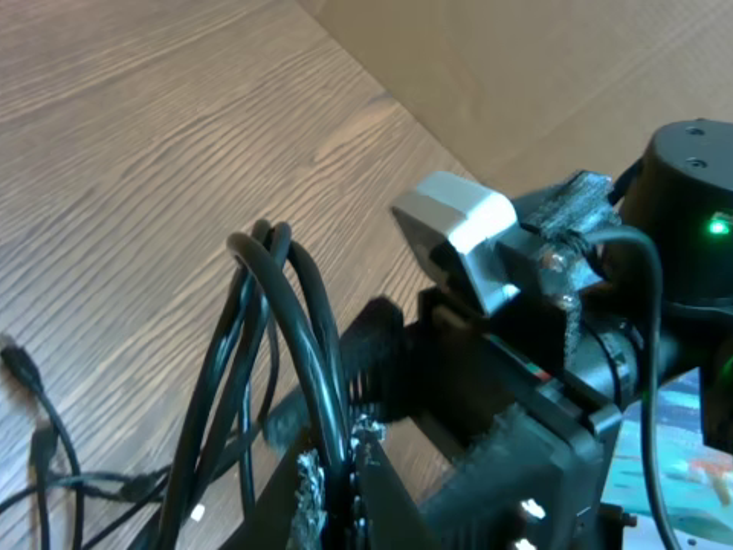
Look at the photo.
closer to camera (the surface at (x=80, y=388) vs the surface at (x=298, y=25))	The surface at (x=80, y=388)
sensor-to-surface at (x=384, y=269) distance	61.3 cm
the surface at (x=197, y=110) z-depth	55.5 cm
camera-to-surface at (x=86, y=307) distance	39.2 cm
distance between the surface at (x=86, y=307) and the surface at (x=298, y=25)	55.2 cm
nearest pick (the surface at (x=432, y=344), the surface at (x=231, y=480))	The surface at (x=432, y=344)
